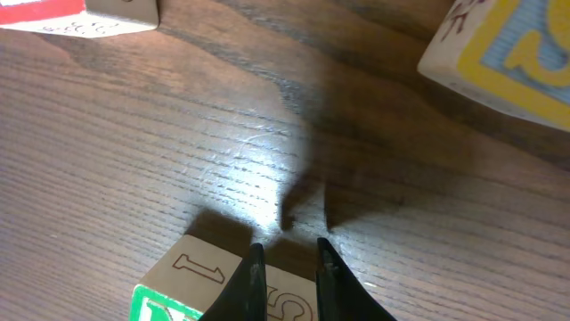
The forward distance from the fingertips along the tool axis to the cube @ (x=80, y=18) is 8 mm.
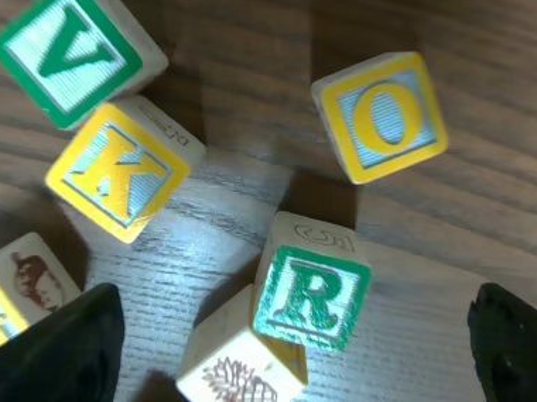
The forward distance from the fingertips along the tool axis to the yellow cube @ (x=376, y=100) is 48 mm.
